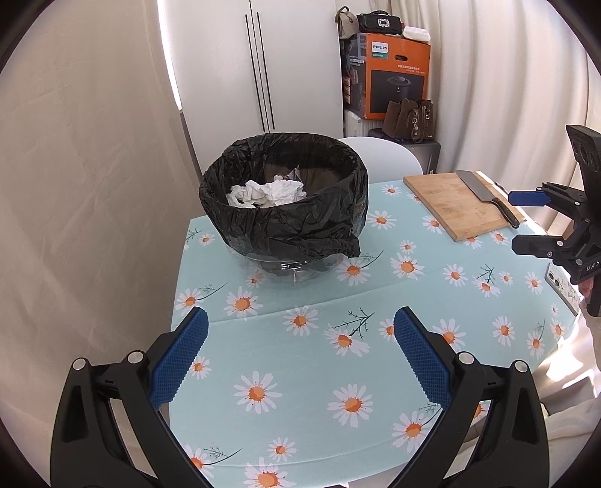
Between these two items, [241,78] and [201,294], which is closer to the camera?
[201,294]

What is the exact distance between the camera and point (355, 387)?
266mm

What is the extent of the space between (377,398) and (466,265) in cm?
31.5

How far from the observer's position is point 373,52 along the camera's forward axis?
83.5 cm

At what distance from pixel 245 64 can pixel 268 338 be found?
1.365 meters

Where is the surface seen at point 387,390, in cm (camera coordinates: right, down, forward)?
(12.0, 20.1, 25.5)

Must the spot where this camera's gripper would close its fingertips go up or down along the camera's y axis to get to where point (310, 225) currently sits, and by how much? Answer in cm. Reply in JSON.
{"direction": "up", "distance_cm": 5.6}

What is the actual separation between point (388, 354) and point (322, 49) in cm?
149.0

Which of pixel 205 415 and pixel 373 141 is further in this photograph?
pixel 373 141

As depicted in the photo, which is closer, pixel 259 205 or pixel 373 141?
pixel 259 205

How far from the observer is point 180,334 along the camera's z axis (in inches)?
3.21

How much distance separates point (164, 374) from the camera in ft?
0.208

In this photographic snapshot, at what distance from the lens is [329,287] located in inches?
15.23

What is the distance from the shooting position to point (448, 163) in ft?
3.543

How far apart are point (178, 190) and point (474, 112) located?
1483 millimetres

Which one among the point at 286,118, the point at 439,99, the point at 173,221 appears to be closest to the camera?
the point at 173,221

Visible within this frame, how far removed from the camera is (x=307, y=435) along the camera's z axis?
0.224m

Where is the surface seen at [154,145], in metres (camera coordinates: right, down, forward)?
(-0.584, -0.395, 0.732)

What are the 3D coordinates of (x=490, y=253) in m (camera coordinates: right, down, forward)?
(0.432, 0.021, 0.392)

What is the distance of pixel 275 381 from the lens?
0.282 m

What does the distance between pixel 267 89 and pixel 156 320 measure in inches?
50.94

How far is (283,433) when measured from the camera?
0.227 metres

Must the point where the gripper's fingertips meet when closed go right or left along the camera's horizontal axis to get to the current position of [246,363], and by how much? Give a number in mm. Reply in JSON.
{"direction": "left", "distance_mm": 79}

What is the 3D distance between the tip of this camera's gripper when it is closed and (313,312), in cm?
23.9

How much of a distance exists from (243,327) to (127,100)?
2.657 feet

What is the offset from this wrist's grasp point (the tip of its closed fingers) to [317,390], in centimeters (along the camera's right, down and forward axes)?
(2.4, 16.5, 13.9)

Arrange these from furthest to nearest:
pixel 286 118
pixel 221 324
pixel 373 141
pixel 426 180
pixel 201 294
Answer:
1. pixel 286 118
2. pixel 373 141
3. pixel 426 180
4. pixel 201 294
5. pixel 221 324
